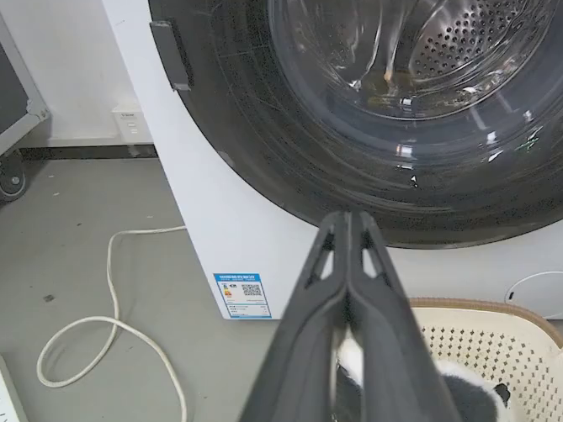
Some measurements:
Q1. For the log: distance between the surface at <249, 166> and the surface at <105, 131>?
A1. The distance separating the surface at <249, 166> and the surface at <105, 131> is roughly 904 mm.

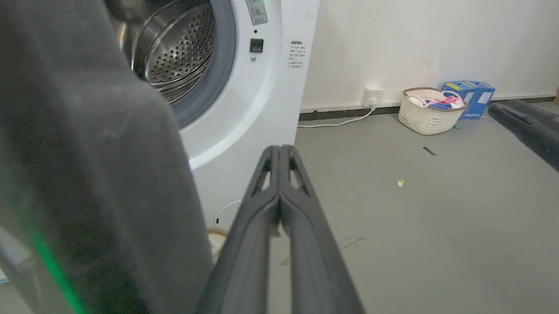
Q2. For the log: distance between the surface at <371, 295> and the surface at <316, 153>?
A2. The distance separating the surface at <371, 295> and the surface at <316, 153> is roughly 544 mm.

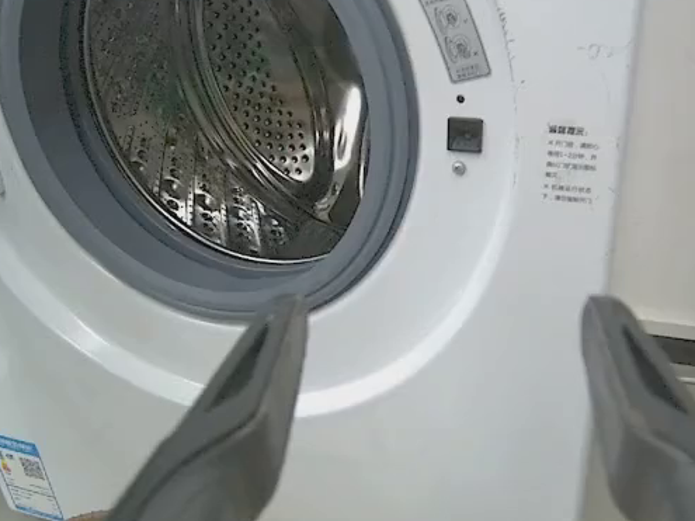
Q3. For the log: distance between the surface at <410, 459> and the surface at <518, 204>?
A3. The distance separating the surface at <410, 459> and the surface at <518, 204> is roughly 233 mm.

